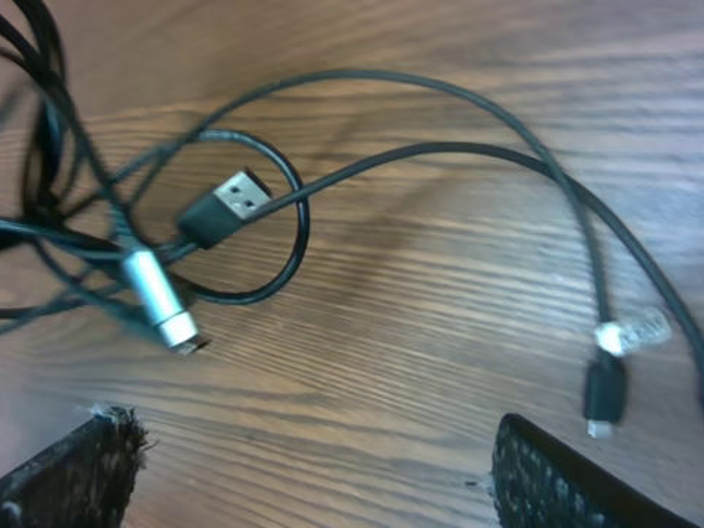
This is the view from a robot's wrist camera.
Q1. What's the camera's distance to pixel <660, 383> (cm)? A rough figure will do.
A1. I'd estimate 17 centimeters.

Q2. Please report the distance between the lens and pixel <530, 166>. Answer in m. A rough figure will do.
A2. 0.20 meters.

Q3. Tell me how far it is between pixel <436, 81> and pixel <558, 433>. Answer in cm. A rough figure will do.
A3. About 16 centimeters, straight-line.

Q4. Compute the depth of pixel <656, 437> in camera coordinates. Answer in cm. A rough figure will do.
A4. Its depth is about 17 centimeters.

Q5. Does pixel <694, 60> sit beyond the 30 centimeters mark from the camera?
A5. no

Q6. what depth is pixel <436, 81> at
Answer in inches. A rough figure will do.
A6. The camera is 9 inches from pixel <436, 81>.

